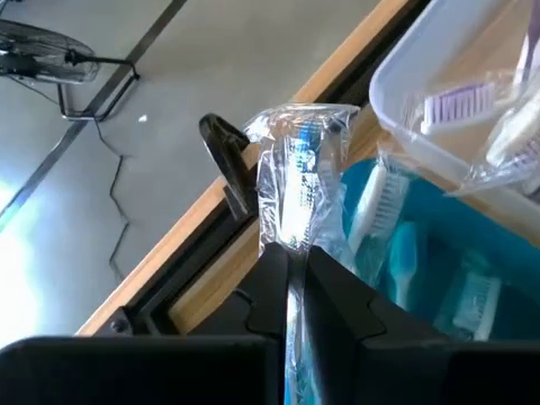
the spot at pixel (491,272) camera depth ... 18.5 cm
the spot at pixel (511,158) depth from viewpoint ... 12.4 cm
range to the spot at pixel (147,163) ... 141.4 cm
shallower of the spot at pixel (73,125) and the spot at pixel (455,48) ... the spot at pixel (455,48)
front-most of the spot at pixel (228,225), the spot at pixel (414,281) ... the spot at pixel (414,281)
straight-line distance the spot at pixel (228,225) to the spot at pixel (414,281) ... 11.8 cm
